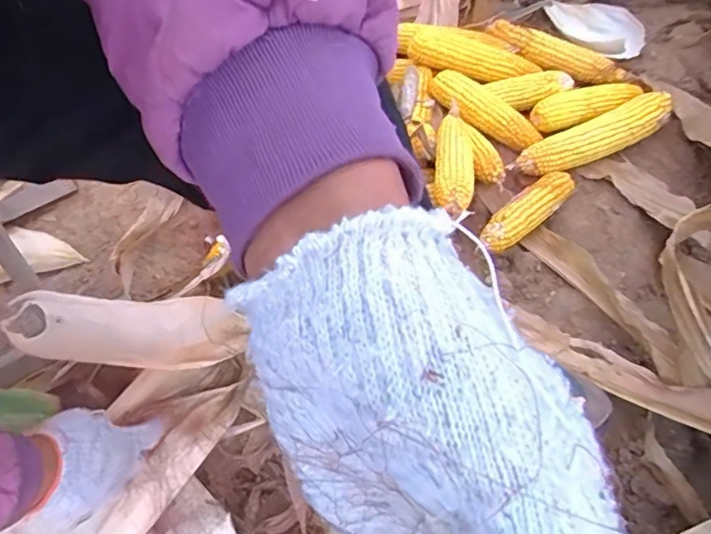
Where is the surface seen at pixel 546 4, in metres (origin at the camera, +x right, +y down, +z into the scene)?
(0.306, -0.421, 0.865)

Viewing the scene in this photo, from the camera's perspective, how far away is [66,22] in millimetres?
291

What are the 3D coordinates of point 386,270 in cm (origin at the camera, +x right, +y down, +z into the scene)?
(0.7, 0.1, 11.9)

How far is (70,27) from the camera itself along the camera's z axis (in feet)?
0.960

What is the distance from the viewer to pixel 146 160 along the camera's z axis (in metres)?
0.332

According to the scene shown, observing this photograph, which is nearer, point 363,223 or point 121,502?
point 363,223

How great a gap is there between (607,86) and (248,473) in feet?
2.228

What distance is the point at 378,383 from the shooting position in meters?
0.113

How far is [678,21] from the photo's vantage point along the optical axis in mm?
840

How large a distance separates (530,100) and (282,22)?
0.663 meters

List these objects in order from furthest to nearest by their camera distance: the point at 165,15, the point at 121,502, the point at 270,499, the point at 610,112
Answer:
the point at 610,112 > the point at 270,499 > the point at 121,502 > the point at 165,15

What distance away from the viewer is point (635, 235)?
2.195 ft

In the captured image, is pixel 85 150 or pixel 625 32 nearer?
pixel 85 150

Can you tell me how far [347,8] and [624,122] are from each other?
63.9cm

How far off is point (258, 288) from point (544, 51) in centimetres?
79.5

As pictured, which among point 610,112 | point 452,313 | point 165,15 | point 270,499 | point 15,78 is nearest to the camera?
point 452,313

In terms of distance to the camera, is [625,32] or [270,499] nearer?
[270,499]

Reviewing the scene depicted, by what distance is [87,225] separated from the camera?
72.5cm

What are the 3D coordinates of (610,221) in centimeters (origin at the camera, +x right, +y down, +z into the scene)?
(31.6, -5.7, 68.3)

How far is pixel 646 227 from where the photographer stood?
0.664 meters

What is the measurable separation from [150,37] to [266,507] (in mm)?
548

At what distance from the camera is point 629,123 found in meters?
0.699

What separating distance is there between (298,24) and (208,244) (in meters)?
0.573
